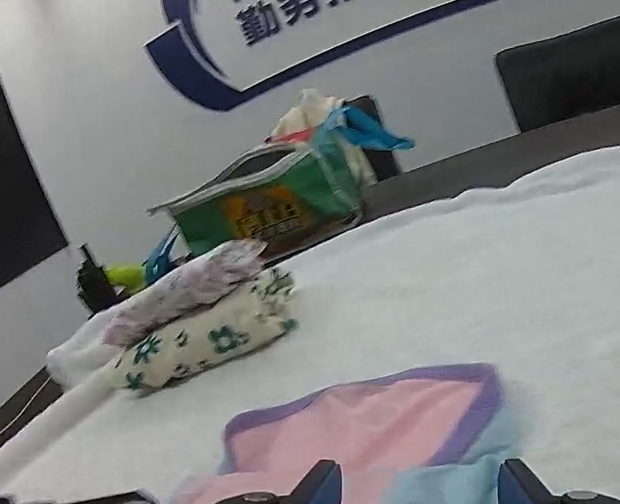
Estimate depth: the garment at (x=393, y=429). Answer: 25.9 cm
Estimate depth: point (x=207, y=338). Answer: 47.3 cm
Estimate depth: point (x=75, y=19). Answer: 291.1 cm
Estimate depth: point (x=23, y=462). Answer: 49.3 cm
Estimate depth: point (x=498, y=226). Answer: 50.0 cm
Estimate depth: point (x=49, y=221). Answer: 263.8 cm
